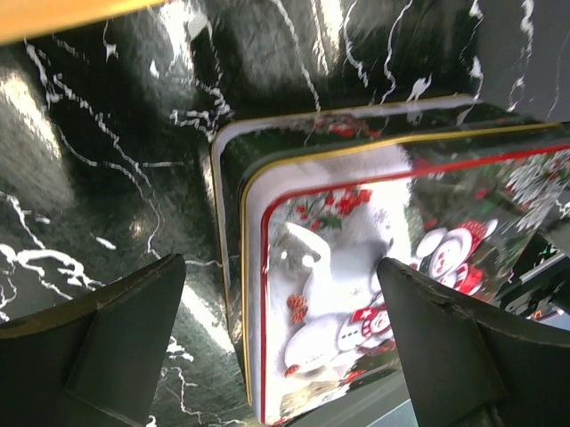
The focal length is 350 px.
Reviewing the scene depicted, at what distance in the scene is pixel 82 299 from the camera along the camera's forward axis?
91mm

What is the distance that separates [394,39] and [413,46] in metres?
0.014

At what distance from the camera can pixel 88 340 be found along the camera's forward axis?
7.6 centimetres

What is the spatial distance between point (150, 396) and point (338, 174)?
9.7 centimetres

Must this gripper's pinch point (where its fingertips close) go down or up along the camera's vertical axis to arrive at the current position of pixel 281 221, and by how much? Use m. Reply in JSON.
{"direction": "up", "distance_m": 0.018}

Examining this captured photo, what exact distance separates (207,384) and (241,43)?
0.239m

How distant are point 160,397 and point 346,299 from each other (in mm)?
178

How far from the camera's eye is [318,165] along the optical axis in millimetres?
122

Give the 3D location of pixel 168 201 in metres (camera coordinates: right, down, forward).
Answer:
(-0.058, -0.008, 0.170)

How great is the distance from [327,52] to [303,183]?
8.2 centimetres

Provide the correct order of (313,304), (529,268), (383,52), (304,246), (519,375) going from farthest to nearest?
(529,268) > (383,52) > (313,304) > (304,246) > (519,375)

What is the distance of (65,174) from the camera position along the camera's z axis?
144 mm

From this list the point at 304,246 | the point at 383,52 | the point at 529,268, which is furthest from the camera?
the point at 529,268

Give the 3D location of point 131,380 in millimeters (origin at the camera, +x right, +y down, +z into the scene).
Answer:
(-44, 47, 98)

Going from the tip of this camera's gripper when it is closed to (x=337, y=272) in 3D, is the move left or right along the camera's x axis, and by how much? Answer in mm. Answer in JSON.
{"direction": "right", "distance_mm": 23}

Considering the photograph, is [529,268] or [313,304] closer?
[313,304]

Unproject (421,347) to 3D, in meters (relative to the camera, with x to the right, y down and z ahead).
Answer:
(0.041, 0.040, 0.105)

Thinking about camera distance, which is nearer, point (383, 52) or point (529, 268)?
point (383, 52)

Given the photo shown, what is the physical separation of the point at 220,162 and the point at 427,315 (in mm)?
107

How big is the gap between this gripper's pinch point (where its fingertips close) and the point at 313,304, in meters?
0.023

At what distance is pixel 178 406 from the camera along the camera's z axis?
265 mm

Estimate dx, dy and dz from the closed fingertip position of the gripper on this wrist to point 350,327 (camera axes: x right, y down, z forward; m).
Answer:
(0.034, 0.036, 0.023)

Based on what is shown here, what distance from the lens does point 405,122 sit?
16.1 centimetres

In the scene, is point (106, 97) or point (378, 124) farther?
point (378, 124)

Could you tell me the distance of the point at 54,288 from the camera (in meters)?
0.170

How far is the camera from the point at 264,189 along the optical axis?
11.6 centimetres

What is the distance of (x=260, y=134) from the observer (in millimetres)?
150
